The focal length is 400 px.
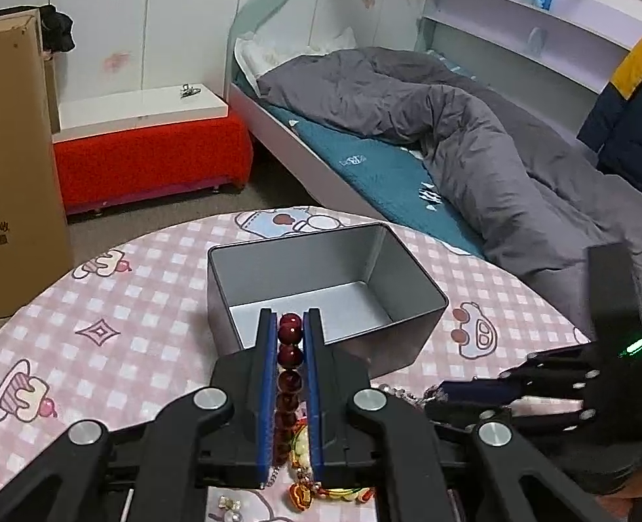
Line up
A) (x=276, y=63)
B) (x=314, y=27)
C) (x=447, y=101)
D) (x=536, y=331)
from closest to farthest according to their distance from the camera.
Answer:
(x=536, y=331) < (x=447, y=101) < (x=276, y=63) < (x=314, y=27)

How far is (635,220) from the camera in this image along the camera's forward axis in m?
0.893

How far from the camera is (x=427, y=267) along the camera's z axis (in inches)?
15.47

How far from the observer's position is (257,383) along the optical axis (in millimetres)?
88

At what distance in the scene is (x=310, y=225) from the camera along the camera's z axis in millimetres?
405

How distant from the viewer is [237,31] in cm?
148.5

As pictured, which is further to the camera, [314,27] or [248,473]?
[314,27]

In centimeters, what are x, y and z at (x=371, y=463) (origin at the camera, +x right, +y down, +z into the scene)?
(1.0, 3.8, 6.9)

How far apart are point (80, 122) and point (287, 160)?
744mm

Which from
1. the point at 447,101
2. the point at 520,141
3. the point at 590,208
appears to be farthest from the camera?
the point at 520,141

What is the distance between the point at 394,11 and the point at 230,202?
133.8 cm

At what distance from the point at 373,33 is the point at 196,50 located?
95.2cm

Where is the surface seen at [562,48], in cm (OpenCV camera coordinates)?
(111.9, -91.2, 140.4)

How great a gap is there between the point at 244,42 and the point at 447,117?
925mm

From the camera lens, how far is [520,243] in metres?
0.779

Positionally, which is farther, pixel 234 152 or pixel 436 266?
pixel 234 152

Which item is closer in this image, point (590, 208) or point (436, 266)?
point (436, 266)

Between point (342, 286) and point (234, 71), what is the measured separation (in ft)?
4.936

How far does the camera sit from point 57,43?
96.1cm

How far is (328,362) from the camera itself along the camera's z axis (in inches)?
3.77

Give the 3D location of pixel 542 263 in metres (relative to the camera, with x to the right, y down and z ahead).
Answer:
(0.448, 0.014, 0.730)

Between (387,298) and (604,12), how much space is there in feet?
5.966

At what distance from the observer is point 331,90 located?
4.449 feet
